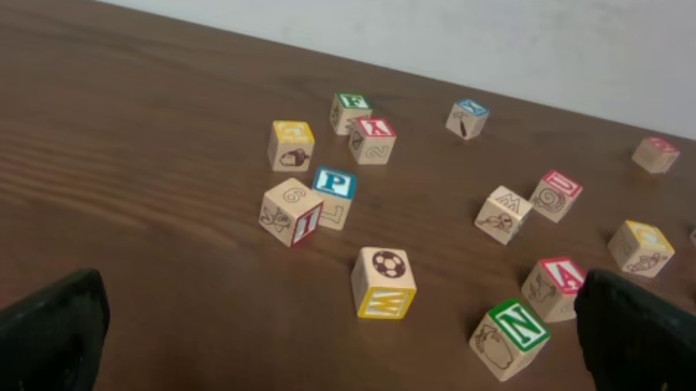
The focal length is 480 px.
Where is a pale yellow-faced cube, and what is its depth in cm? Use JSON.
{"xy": [502, 215], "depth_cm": 36.9}
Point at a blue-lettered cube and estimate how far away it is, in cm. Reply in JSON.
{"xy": [336, 184], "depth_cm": 34.4}
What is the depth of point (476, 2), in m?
0.575
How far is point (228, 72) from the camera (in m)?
0.510
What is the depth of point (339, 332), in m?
0.277
